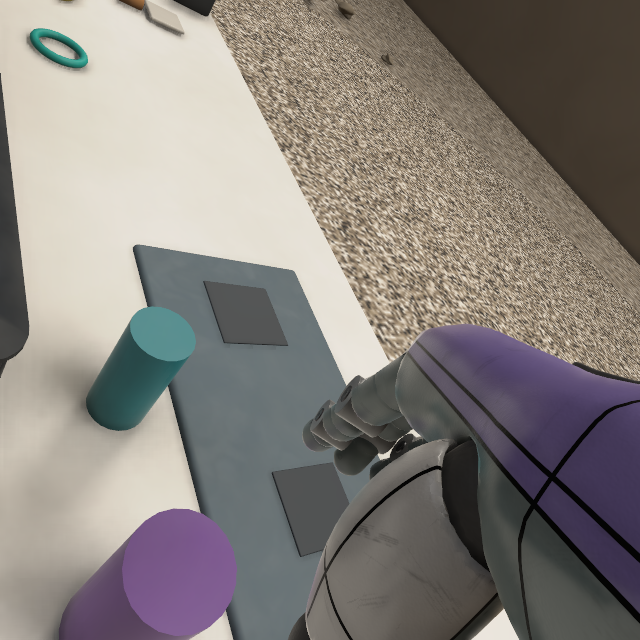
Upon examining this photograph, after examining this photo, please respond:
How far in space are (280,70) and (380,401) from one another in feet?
3.564

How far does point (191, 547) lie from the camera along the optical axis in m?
0.250

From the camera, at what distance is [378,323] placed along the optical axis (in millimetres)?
687

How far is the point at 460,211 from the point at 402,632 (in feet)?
3.943

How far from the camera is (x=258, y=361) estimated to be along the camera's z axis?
1.621ft

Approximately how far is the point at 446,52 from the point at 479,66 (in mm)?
210

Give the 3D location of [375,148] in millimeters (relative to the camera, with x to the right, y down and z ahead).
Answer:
(121, -373, 1133)

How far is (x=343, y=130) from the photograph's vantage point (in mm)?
1085

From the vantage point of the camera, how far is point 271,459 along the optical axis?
0.431m

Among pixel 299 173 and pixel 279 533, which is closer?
pixel 279 533

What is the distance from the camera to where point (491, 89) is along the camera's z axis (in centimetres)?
277.6

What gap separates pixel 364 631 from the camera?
8.7cm

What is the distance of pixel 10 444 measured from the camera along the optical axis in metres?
0.328

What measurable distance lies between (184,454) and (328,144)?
0.743 metres

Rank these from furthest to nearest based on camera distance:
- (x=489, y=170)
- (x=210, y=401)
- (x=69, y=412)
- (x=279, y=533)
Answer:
(x=489, y=170) > (x=210, y=401) > (x=279, y=533) > (x=69, y=412)

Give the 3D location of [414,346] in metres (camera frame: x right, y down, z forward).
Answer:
(0.024, 0.007, 0.135)

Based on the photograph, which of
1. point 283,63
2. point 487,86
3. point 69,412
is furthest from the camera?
point 487,86

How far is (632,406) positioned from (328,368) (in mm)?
483

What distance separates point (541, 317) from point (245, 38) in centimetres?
84.7

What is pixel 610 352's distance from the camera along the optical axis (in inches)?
47.09

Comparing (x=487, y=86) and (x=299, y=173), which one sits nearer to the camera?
(x=299, y=173)

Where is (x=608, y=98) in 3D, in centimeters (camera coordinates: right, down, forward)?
(129.2, -99.2, 233.0)

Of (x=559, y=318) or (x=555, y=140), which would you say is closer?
(x=559, y=318)
